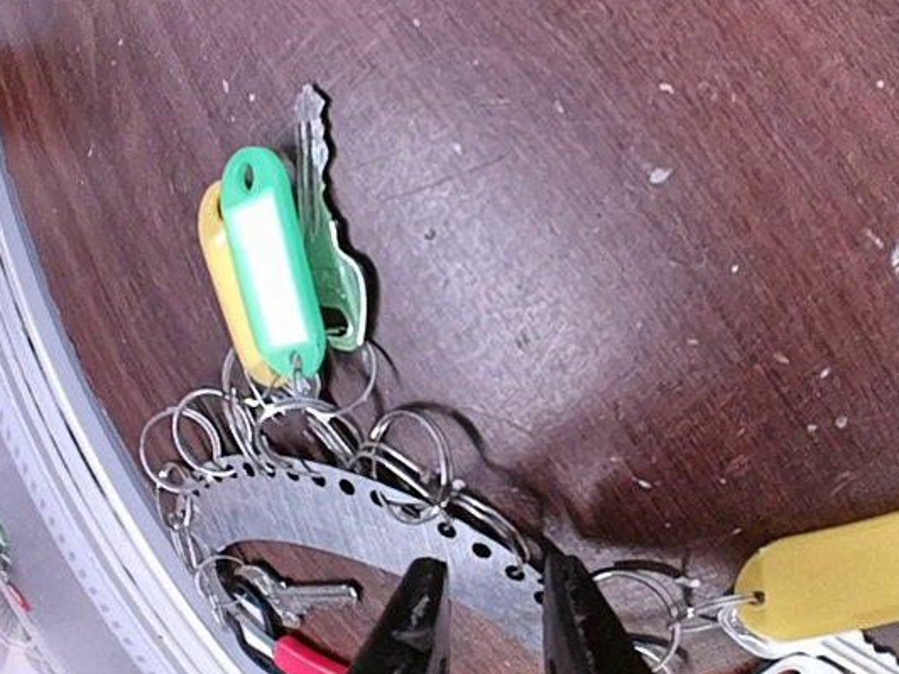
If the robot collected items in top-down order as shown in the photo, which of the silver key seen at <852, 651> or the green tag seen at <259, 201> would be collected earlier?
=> the green tag
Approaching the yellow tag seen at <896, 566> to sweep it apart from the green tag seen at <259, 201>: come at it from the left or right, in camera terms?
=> left
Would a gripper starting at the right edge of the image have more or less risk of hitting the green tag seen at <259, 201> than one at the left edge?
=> less
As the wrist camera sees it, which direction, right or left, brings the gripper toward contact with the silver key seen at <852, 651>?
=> right
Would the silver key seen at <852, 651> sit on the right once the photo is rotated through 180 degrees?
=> no
